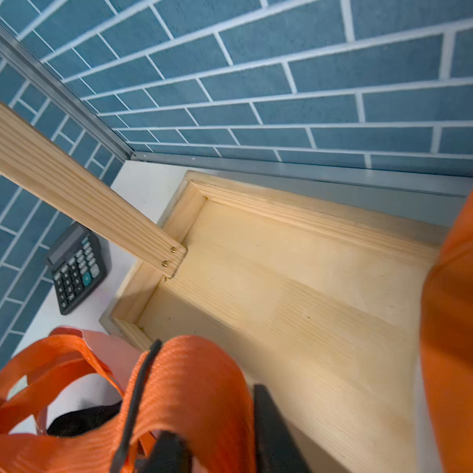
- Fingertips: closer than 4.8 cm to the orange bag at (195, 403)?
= Yes.
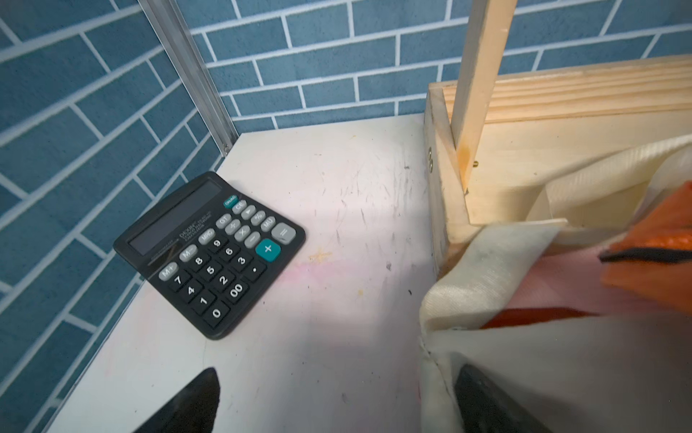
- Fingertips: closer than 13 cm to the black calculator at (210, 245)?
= No.
